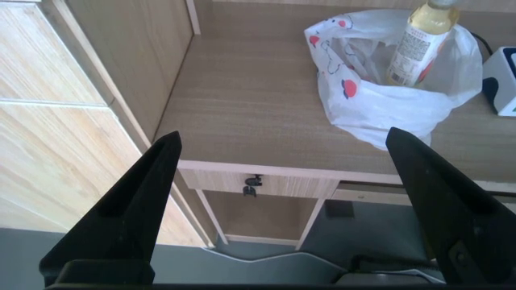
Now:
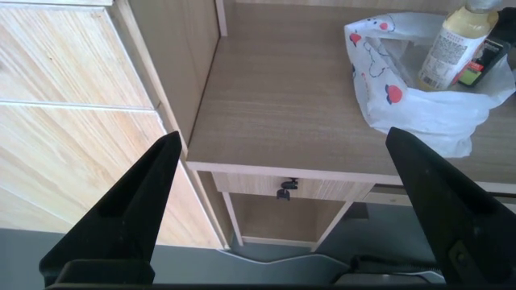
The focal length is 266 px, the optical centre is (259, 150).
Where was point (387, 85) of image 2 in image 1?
[343, 80]
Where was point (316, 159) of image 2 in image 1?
[277, 155]
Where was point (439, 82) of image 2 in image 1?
[406, 79]
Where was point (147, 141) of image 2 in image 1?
[108, 137]
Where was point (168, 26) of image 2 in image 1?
[121, 23]
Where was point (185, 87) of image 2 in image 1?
[147, 84]
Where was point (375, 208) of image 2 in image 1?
[359, 206]
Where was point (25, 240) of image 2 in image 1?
[11, 239]
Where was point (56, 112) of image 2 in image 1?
[13, 108]
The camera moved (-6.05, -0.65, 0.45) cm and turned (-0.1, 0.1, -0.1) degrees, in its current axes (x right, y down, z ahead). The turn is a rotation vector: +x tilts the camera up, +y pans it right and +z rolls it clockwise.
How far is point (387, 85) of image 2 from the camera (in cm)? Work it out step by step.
Same point in image 1: (343, 80)
Lens distortion: small
Without the rotation = (343, 80) rotated by (0.1, -0.1, 0.1) degrees = (343, 80)
Parallax in x = 343 - 387 = -44 px
Pixels from centre = 343 - 259 = 84 px
Depth = (focal length * move right - pixels from centre * move ahead) / parallax = (266 * (-6.05) - 84 * 0.45) / (-44) = (-1609.3 - 37.8) / (-44) = -1647.1 / (-44) = 37.4 cm
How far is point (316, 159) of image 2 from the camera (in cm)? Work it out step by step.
Same point in image 1: (277, 155)
Lens distortion: small
Without the rotation = (277, 155) rotated by (0.1, -0.1, 0.1) degrees = (277, 155)
Parallax in x = 277 - 316 = -39 px
Pixels from centre = 277 - 259 = 18 px
Depth = (focal length * move right - pixels from centre * move ahead) / parallax = (266 * (-6.05) - 18 * 0.45) / (-39) = (-1609.3 - 8.1) / (-39) = -1617.4 / (-39) = 41.5 cm
